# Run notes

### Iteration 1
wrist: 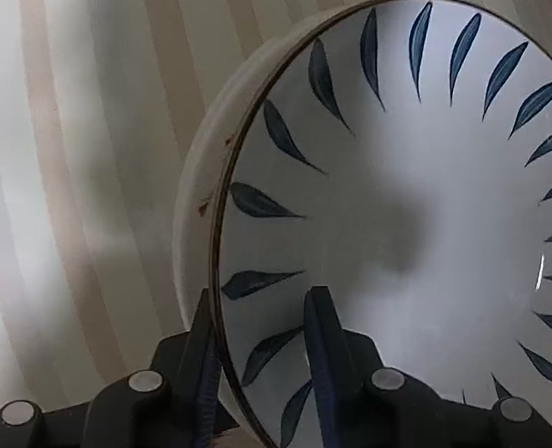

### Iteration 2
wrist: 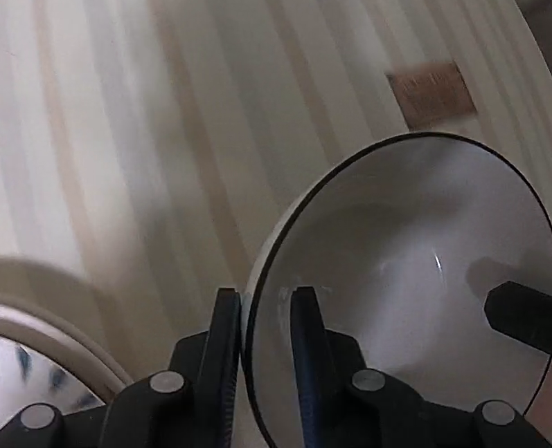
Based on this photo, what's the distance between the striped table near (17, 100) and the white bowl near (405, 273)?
approx. 247 mm

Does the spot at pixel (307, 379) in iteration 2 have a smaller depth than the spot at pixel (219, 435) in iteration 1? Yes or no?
yes

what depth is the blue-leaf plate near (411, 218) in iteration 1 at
approx. 159 mm

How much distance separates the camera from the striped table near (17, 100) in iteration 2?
approx. 229 mm

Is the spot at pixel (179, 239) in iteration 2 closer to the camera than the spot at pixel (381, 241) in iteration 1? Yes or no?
no

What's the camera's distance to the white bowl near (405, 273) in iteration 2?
approx. 140 mm

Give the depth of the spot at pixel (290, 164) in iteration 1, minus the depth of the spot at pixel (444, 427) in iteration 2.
67 mm

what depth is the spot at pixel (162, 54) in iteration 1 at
approx. 176 mm

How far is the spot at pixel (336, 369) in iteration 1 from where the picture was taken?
approx. 84 mm

